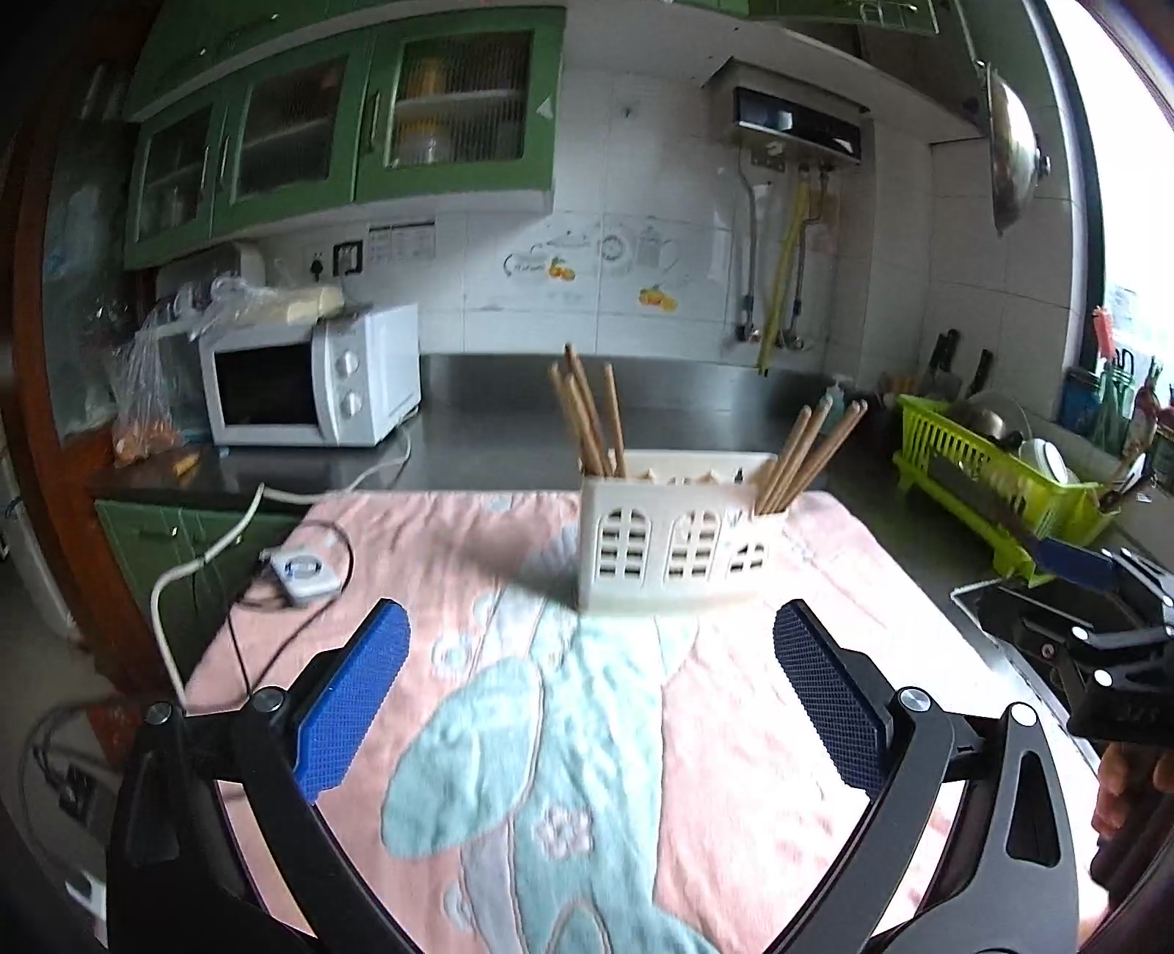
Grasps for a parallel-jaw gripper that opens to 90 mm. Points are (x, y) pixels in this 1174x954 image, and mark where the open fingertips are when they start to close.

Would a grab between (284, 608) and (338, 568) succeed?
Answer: Yes

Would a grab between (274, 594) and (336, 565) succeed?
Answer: Yes

